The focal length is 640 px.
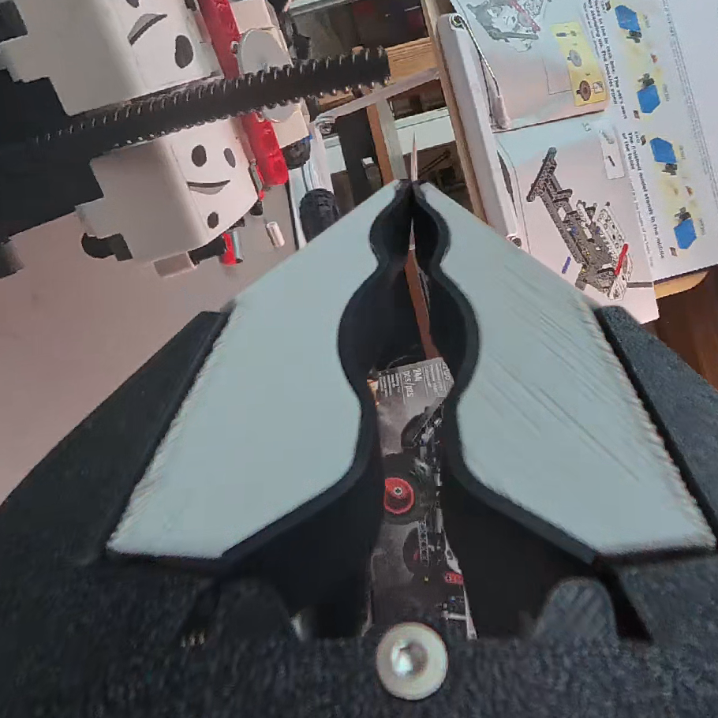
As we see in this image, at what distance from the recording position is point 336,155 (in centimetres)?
259.5

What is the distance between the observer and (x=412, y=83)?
547mm

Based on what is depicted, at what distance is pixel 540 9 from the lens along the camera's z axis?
50.1cm

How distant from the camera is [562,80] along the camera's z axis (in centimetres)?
50.0

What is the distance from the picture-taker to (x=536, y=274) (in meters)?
0.101

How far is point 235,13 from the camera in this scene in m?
0.159

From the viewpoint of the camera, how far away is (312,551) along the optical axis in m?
0.074

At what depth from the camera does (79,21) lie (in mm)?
115
